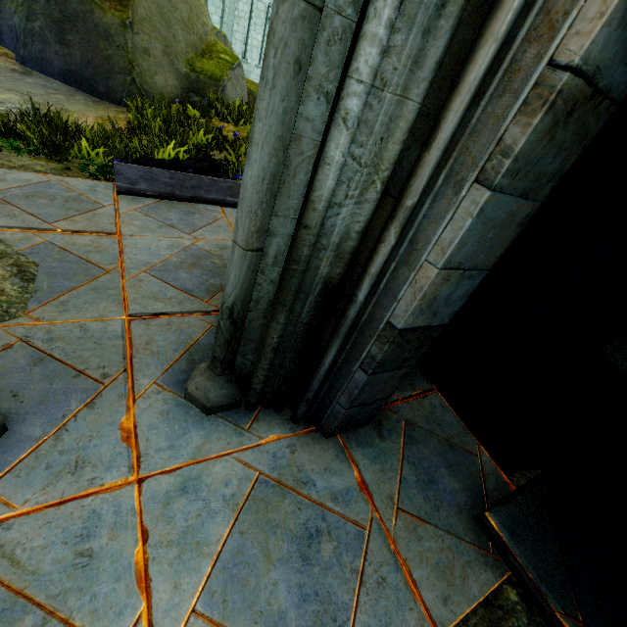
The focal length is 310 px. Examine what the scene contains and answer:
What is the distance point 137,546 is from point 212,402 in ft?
2.23

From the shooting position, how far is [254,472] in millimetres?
1672

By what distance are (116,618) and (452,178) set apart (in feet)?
6.45

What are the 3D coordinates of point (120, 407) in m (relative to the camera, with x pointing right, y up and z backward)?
(-1.05, -0.51, -1.71)

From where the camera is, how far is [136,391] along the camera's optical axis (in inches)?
71.5

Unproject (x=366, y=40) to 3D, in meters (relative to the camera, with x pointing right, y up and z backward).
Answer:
(0.14, 0.74, -0.85)

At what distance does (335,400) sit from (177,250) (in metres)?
2.09

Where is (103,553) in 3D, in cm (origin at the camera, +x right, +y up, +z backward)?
(-85, -97, -127)

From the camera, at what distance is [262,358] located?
164 centimetres

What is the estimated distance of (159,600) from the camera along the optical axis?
1212mm

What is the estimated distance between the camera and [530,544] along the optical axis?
5.65ft

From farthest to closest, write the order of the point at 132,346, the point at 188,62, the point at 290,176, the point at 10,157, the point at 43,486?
the point at 188,62 > the point at 10,157 > the point at 132,346 > the point at 43,486 > the point at 290,176

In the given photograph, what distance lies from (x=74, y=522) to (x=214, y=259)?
2.18 m

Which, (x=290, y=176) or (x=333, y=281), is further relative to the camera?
(x=333, y=281)

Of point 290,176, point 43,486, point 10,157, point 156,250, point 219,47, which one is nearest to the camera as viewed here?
point 290,176

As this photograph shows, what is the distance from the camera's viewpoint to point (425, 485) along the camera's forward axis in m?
1.92

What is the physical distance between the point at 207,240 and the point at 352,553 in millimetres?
2830

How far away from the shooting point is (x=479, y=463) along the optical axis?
85.6 inches

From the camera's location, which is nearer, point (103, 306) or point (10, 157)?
point (103, 306)

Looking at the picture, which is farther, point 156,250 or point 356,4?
point 156,250

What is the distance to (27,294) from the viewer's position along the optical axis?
6.77 ft

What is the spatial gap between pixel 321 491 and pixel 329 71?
1.87 meters

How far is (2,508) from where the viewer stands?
4.15 ft
